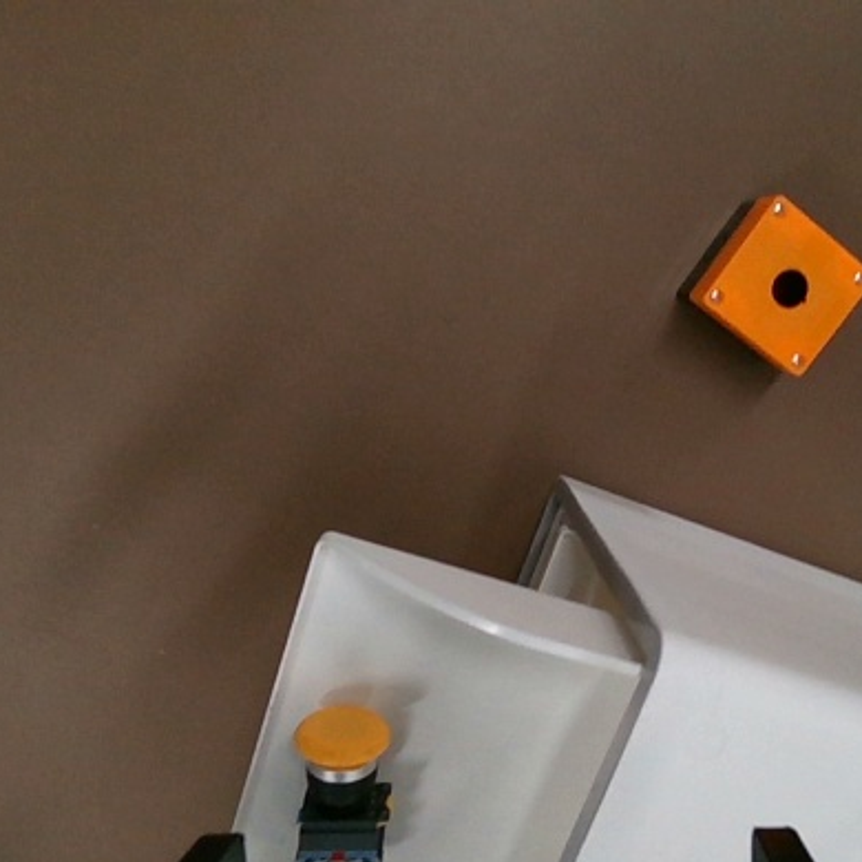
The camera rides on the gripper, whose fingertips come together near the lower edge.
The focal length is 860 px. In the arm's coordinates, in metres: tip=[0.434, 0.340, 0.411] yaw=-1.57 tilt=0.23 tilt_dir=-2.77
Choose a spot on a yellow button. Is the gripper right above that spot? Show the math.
Yellow button: at (343, 734)
Where the gripper would land: (479, 421)
Offset right in the image ≈ -0.061 m
Offset up in the image ≈ -0.081 m
Image right, in the arm's axes = (cos(yaw), sin(yaw)) = (cos(-1.57), sin(-1.57)) = (0.001, -1.000)
Image up, in the arm's axes = (-sin(yaw), cos(yaw)) = (1.000, 0.001)
Move = offset right × image right + offset up × image up = -0.061 × (0.001, -1.000) + (-0.081) × (1.000, 0.001) = (-0.081, 0.061) m
New position = tip + move = (0.434, 0.340) + (-0.081, 0.061) = (0.353, 0.401) m
Length of the move = √((-0.081)² + 0.061²) = 0.101 m
Lined up (within 0.02 m)? 0.101 ≥ 0.02, so no
